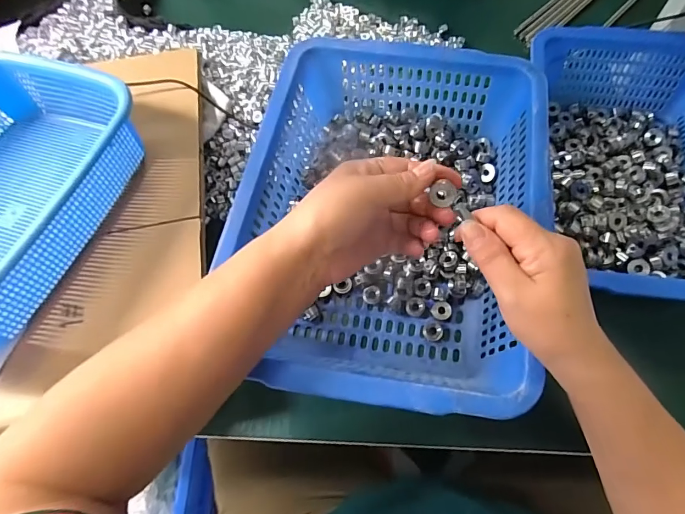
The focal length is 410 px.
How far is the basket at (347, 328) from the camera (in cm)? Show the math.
Edge pixels: (381, 42), (381, 406)
Real size ≈ 36.8 cm
Size in pixels = 406 - 42 = 364 px
Depth = focal length * real size / size in pixels = 410 * 36.8 / 364 = 41.5 cm
